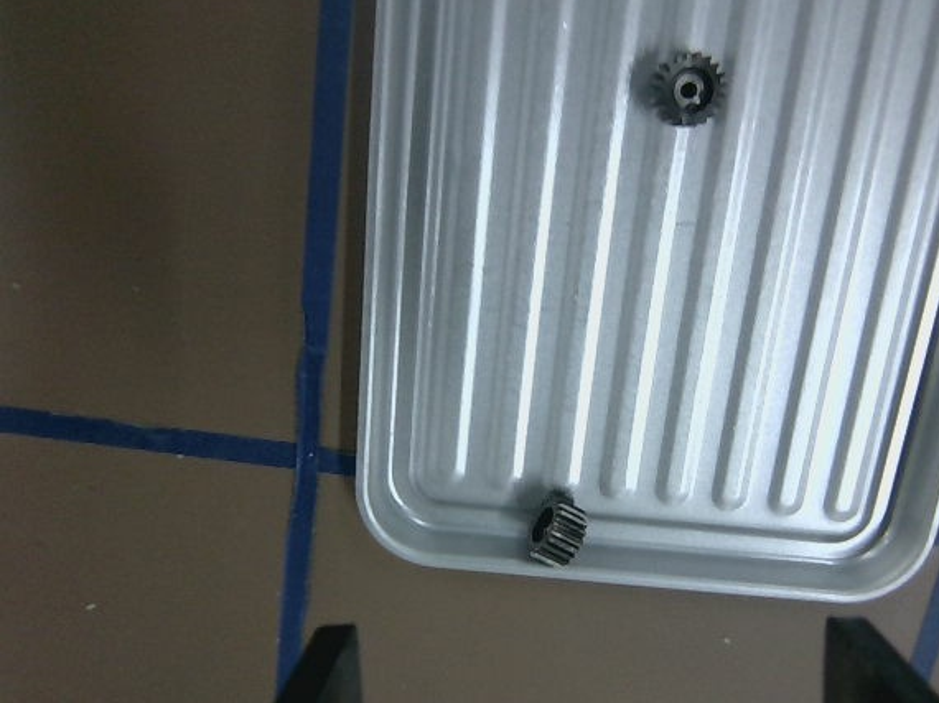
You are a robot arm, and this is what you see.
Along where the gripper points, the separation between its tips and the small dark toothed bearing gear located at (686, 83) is 0.079 m.
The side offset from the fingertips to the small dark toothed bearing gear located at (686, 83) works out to 0.033 m to the right.
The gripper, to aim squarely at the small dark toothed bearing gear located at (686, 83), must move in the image up.
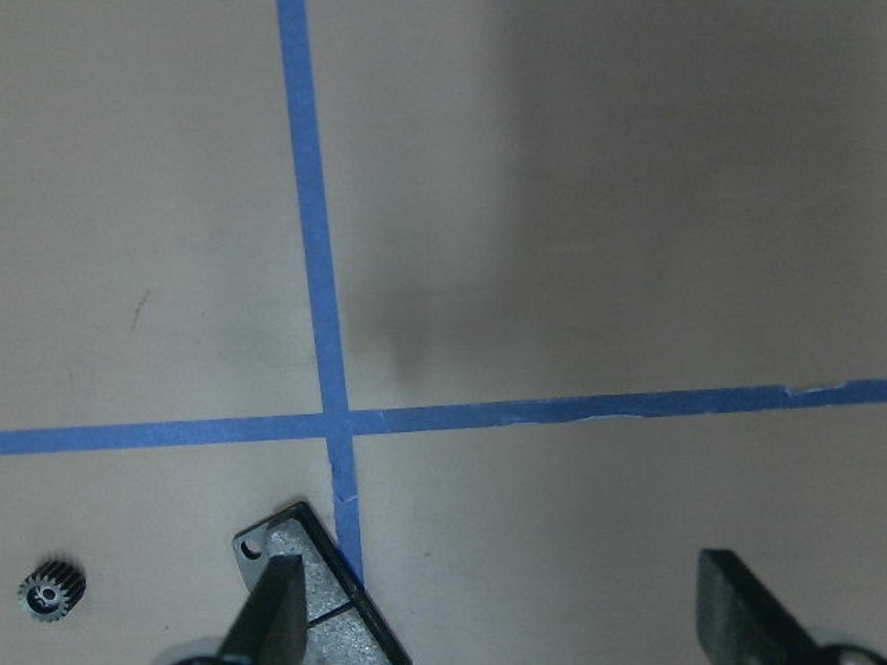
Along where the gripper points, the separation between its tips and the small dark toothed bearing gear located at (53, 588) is 0.088 m.
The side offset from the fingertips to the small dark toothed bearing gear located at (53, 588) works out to 0.170 m to the left.
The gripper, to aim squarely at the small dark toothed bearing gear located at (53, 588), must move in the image down.
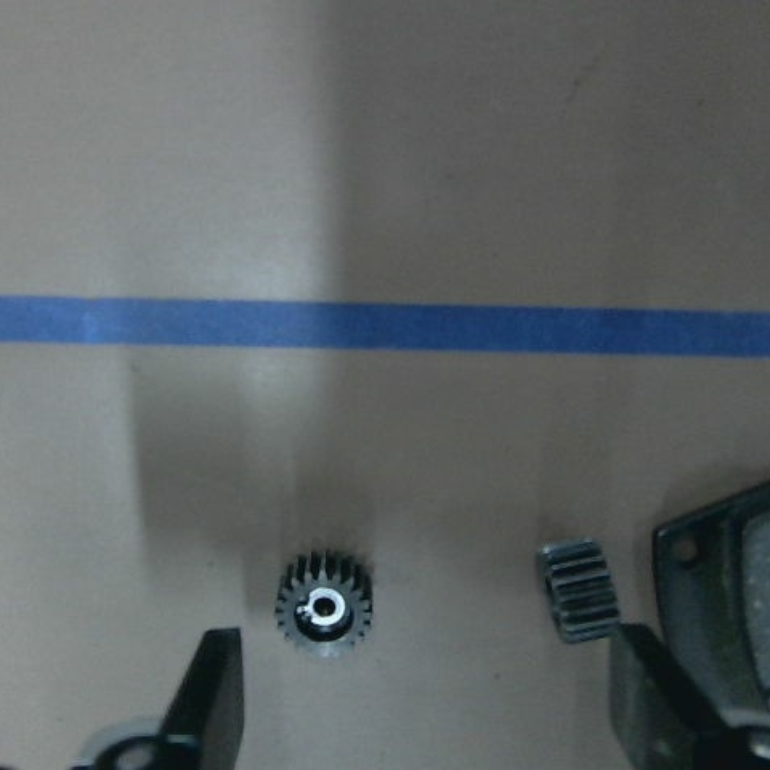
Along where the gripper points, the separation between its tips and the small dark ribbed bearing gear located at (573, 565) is 0.010 m.
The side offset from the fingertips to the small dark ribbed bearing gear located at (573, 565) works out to 0.035 m to the right.
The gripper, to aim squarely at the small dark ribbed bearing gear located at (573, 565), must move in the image up.
